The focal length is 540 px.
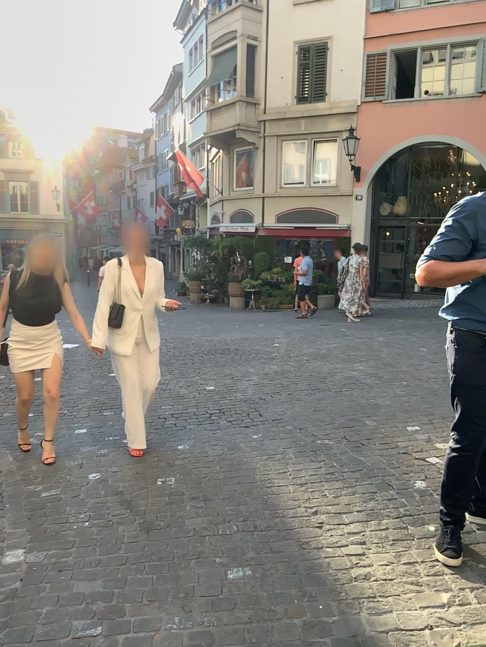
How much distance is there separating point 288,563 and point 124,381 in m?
1.86

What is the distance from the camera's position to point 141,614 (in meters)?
2.05

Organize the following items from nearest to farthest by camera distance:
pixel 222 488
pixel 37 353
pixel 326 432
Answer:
pixel 222 488 → pixel 37 353 → pixel 326 432

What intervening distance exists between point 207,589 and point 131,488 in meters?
1.22

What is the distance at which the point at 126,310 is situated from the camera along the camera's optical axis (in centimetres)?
376

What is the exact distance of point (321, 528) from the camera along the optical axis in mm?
2719

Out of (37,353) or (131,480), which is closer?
(131,480)

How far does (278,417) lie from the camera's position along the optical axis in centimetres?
465

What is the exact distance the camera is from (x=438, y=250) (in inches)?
91.9

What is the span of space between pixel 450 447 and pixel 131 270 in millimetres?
2325

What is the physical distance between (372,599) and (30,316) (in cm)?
272

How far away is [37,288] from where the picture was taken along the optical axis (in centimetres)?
362

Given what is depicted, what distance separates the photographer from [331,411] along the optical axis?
4.72 m

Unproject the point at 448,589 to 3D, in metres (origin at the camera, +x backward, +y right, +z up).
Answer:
(-2.16, 0.83, -1.10)

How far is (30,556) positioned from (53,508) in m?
0.54

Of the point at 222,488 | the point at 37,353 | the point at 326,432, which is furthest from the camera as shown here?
the point at 326,432

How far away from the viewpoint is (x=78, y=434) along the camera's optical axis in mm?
4363

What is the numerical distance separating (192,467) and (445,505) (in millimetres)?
1708

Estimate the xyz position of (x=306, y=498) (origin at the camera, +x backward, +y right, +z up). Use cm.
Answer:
(-308, 37, -104)

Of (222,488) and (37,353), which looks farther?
(37,353)

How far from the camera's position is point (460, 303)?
2219 millimetres

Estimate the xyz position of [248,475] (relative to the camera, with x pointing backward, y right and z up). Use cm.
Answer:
(-344, 4, -101)
